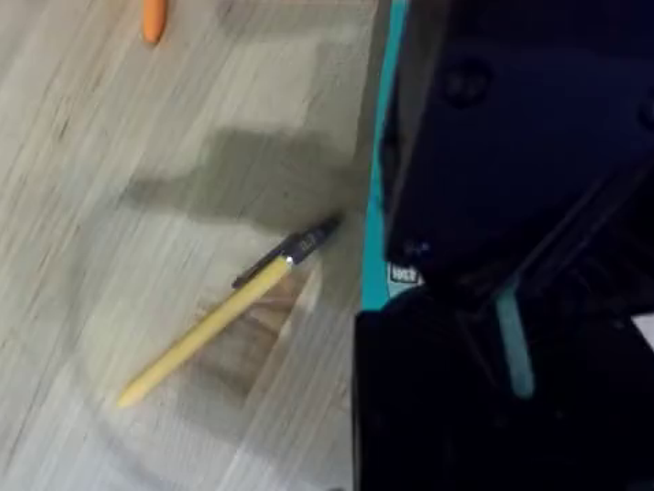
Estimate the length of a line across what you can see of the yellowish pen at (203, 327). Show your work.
True span ≈ 14.5 cm
Endpoints: (118, 401), (332, 217)
Apparent span = sqrt((332 - 118)^2 + (401 - 217)^2) = 282 px
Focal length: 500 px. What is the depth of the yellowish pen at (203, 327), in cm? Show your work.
Depth = focal length * true span / apparent span = 500 * 14.5 / 282 = 25.7 cm
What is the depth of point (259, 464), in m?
0.267
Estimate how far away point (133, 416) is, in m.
0.261
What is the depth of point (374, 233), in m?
0.250
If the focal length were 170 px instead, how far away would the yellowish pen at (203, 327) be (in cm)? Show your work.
Depth = focal length * true span / apparent span = 170 * 14.5 / 282 = 8.7 cm
